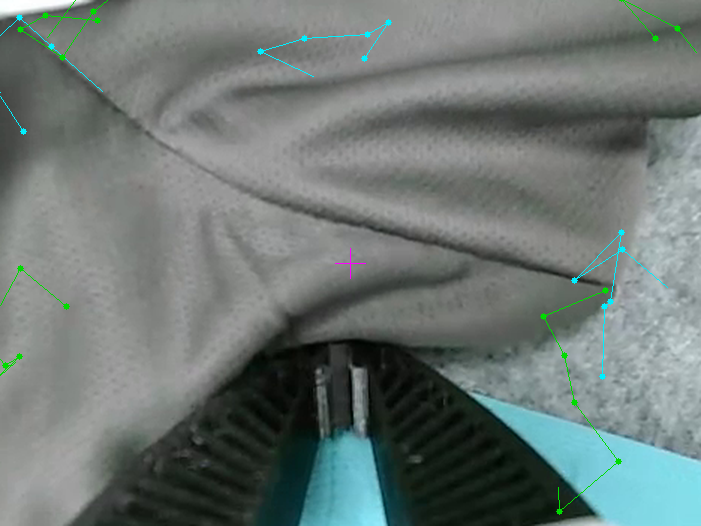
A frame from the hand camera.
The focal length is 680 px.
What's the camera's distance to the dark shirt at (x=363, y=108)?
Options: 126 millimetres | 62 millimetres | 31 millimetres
126 millimetres
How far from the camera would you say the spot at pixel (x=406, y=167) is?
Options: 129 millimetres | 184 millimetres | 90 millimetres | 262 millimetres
129 millimetres
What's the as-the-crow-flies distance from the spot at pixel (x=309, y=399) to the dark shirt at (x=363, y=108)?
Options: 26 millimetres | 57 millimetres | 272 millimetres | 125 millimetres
57 millimetres
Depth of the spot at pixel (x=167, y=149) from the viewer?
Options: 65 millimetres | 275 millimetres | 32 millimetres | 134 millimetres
134 millimetres
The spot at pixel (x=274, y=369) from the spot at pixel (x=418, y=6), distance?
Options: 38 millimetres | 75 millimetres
75 millimetres
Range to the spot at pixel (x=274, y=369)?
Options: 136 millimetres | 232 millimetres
136 millimetres
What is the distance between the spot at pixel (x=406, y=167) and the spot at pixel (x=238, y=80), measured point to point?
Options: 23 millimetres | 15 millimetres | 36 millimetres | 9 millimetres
36 millimetres
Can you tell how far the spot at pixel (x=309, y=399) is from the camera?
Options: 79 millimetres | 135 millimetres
135 millimetres
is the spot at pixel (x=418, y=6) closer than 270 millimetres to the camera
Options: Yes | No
Yes
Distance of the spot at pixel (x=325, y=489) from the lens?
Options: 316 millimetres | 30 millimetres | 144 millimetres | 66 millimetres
144 millimetres
